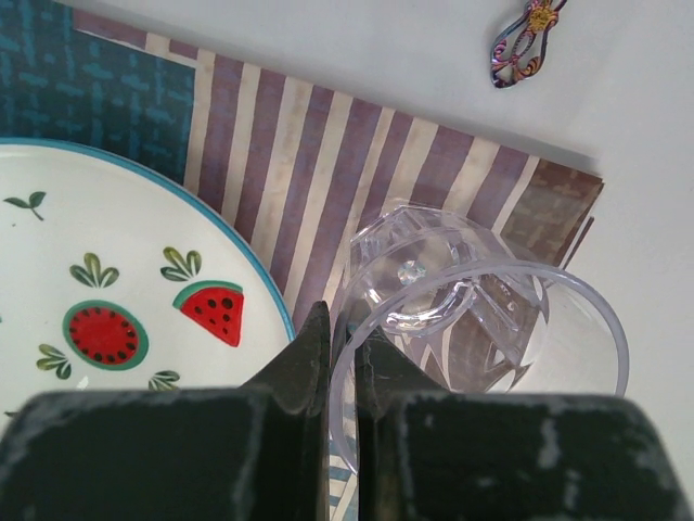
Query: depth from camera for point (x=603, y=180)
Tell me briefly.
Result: Roughly 18.4 cm from the viewpoint.
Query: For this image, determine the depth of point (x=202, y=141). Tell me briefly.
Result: About 17.6 cm from the camera.
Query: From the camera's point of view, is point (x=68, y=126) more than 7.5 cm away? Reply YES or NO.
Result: YES
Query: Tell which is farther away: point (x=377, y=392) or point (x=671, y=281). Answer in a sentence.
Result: Point (x=671, y=281) is farther.
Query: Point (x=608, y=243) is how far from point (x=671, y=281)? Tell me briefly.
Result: About 4.1 cm.
